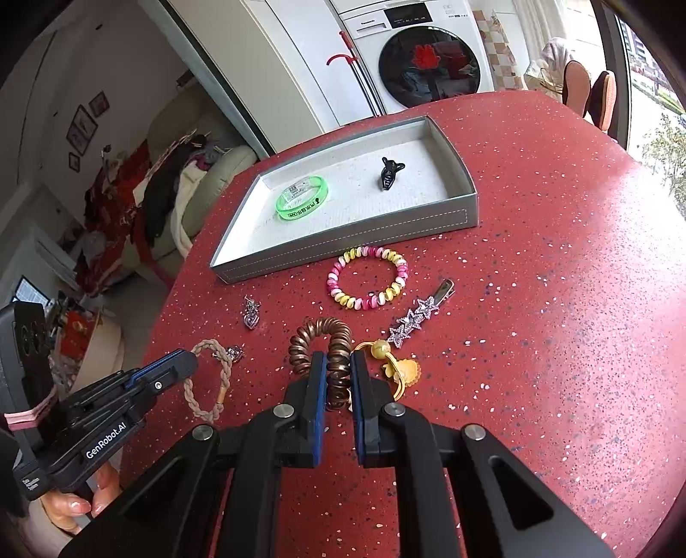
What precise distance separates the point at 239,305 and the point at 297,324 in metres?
0.090

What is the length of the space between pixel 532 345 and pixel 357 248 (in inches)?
6.51

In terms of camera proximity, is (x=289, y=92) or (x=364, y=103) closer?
(x=289, y=92)

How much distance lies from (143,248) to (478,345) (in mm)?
1440

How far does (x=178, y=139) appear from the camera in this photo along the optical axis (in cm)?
104.2

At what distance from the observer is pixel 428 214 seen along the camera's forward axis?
0.198m

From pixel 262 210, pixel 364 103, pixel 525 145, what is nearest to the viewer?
pixel 525 145

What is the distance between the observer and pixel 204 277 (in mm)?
361

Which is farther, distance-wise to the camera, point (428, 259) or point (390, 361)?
point (428, 259)

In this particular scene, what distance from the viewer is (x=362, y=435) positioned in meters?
0.068

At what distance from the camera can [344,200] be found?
0.299 meters

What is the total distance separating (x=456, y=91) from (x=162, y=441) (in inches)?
60.25

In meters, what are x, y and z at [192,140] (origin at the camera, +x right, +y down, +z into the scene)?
(-0.735, -0.782, 1.039)

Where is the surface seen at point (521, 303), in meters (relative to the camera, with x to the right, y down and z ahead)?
(0.130, 0.007, 0.152)

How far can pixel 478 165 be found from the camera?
0.807 feet

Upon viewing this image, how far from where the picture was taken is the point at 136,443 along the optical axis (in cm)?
23.1

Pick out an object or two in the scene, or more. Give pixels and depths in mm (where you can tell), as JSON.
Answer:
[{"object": "star hair clip", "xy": [416, 320], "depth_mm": 175}, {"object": "pink-yellow spiral bracelet", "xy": [369, 277]}, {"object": "green bracelet", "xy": [302, 202]}, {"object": "beige braided bracelet", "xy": [206, 386]}, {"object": "brown spiral hair tie", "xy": [320, 330]}, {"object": "grey tray", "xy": [343, 242], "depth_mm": 233}]

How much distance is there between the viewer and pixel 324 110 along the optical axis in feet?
3.488
